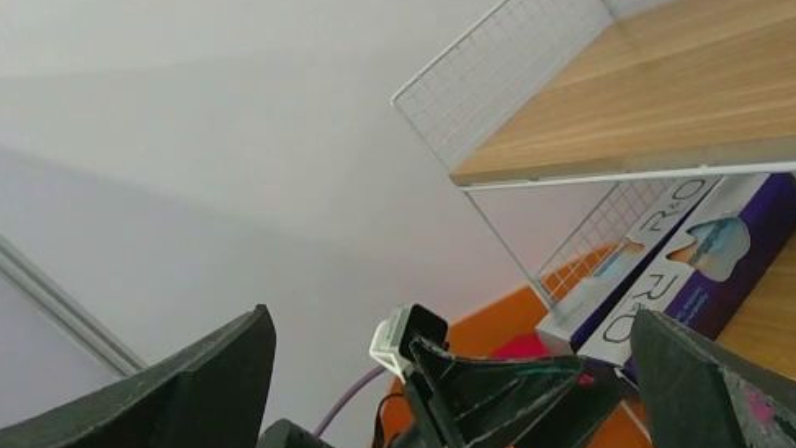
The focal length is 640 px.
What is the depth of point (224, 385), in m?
0.118
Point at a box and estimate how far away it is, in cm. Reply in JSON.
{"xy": [715, 260], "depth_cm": 40.4}
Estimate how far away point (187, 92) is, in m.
0.758
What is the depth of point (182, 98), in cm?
76.2
